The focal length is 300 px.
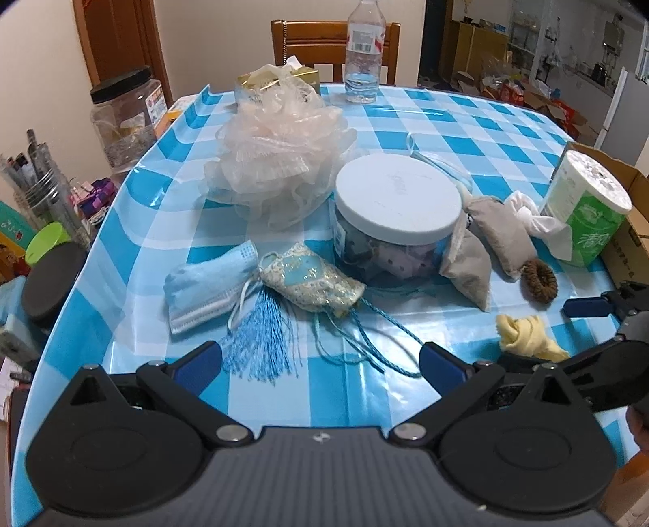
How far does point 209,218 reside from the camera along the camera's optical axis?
295mm

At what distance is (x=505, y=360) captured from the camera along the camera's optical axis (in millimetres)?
188

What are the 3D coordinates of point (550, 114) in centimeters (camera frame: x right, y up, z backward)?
(228.5, 158.2, -206.8)

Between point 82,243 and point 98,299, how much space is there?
0.128m

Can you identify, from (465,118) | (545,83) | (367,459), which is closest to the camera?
(367,459)

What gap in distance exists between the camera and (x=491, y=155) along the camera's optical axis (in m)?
0.388

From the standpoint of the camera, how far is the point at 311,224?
0.286 meters

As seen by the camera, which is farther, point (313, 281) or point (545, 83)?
point (545, 83)

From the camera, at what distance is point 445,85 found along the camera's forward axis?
9.103 feet

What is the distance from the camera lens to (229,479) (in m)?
0.043

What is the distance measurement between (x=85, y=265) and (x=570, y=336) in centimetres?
40.2

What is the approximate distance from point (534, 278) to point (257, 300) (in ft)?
0.800

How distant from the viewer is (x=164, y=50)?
1406mm

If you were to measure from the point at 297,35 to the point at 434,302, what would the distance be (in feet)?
2.845

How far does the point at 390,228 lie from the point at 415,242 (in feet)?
0.066

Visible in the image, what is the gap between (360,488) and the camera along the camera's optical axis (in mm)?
42

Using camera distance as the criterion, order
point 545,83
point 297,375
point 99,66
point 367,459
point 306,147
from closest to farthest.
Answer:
point 367,459
point 297,375
point 306,147
point 99,66
point 545,83

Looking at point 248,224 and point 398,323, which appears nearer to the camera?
point 398,323

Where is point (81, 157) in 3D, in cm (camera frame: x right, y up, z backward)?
(-98.9, 47.1, -88.9)

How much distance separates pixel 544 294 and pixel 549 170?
1.010 ft

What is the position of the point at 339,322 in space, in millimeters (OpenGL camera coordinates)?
(13, -37, -224)

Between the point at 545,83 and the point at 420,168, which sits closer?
the point at 420,168

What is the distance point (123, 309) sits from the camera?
0.207 metres
